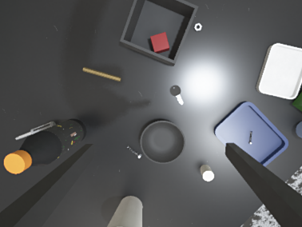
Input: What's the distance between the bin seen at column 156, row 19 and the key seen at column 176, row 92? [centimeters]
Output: Just about 15.9cm.
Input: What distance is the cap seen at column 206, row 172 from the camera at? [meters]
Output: Estimated at 0.382m.
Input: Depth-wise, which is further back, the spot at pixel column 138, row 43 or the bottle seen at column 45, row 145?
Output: The spot at pixel column 138, row 43, I'd say.
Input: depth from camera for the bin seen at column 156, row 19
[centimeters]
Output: 35.7cm, roughly.
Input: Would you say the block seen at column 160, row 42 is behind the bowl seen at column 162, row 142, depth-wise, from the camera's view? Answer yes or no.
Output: no
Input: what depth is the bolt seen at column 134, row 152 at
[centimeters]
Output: Close to 41.1cm.
